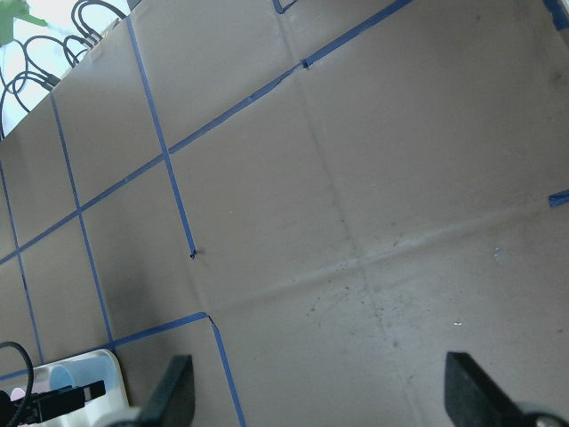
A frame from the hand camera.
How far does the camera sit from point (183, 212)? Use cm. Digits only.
59.6
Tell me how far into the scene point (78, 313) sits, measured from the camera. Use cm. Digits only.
74.3
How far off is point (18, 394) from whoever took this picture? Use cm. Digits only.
55.4
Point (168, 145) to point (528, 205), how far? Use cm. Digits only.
46.9
